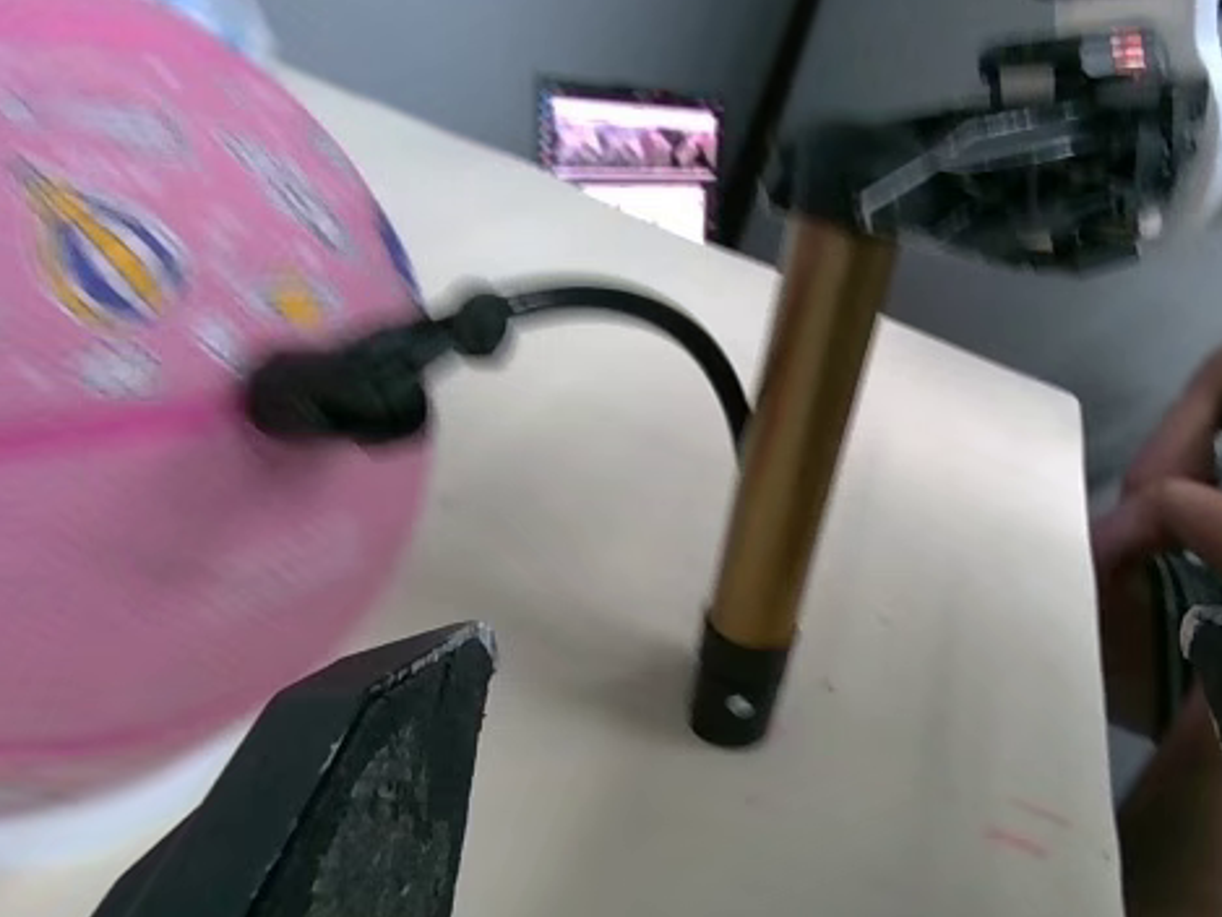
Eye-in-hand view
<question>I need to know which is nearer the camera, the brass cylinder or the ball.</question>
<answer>ball</answer>
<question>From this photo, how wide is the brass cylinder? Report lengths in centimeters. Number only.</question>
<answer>2.4</answer>
